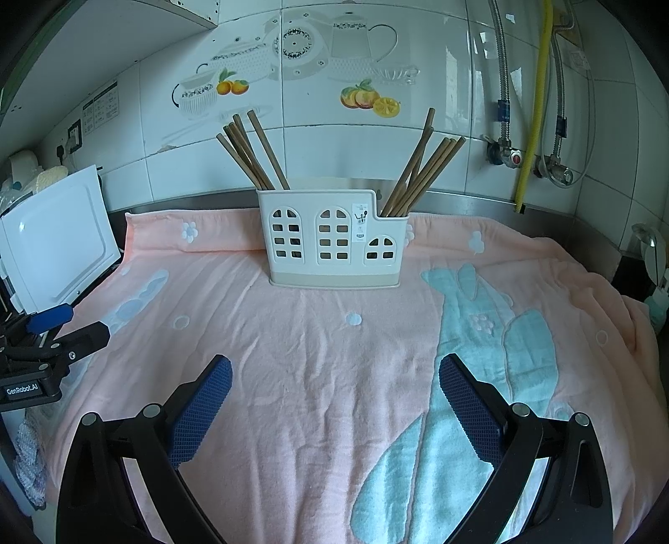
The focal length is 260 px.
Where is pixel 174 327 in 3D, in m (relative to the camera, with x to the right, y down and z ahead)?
(-0.213, 0.056, 0.295)

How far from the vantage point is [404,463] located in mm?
164

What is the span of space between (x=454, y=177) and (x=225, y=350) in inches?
18.04

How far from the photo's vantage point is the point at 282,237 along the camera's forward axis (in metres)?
0.331

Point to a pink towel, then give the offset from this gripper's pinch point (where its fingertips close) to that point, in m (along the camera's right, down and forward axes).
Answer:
(314, 356), offset (-0.021, 0.038, 0.135)

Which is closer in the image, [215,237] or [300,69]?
[300,69]

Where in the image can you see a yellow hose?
(533, 126)

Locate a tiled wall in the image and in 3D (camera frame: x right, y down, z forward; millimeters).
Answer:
(335,159), at (3, -217, 410)

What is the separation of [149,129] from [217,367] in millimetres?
574

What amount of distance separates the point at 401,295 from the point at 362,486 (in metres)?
0.255

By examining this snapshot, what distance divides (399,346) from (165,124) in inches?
22.94

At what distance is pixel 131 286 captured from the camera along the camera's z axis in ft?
1.238

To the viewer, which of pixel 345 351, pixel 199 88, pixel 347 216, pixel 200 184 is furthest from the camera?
pixel 200 184

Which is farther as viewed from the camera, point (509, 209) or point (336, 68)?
point (509, 209)

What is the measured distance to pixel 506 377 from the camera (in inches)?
8.69

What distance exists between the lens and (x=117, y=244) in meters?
0.488

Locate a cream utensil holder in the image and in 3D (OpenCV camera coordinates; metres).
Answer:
[333, 241], at (-0.001, -0.056, 0.326)

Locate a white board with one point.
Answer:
(59, 239)

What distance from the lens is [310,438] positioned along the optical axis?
7.37 inches

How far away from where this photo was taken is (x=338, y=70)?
31.5 centimetres

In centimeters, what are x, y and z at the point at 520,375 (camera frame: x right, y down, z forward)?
(20.9, 10.1, 21.8)

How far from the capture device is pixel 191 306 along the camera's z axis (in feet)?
1.083
